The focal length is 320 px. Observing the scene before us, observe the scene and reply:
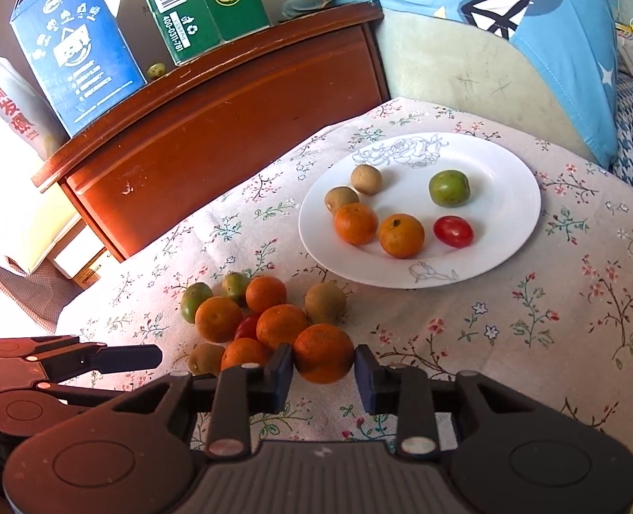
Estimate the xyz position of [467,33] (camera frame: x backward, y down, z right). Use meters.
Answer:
(-0.259, -0.242, 0.158)

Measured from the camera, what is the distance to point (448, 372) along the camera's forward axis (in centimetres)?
16.1

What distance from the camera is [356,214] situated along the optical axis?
0.236 m

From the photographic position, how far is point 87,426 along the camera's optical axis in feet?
0.169

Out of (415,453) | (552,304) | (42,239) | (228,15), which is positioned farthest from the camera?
(42,239)

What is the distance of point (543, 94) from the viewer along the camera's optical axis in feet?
0.745

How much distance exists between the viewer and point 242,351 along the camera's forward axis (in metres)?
0.185

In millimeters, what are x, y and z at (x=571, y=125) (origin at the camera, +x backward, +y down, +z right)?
(-217, -128, 238)

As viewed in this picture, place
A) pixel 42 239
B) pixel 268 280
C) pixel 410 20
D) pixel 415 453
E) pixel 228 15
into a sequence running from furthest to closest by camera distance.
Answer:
pixel 42 239
pixel 410 20
pixel 228 15
pixel 268 280
pixel 415 453

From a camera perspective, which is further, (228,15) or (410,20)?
(410,20)

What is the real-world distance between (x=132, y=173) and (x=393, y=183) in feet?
0.970

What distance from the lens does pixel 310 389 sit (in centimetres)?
18.0

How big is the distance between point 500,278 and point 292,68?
33.8cm

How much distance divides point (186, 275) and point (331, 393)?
197mm

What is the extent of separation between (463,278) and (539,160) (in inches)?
6.59

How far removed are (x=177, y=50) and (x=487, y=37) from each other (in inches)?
12.73

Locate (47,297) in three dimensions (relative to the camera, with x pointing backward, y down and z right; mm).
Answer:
(-422, 63, -471)

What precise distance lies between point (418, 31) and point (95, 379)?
0.521 meters

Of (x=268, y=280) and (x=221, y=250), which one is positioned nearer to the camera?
(x=268, y=280)

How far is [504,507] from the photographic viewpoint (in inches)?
1.33

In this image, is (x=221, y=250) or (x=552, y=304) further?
(x=221, y=250)

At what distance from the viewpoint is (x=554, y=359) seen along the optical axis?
13.9cm

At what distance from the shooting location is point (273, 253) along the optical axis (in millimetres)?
283
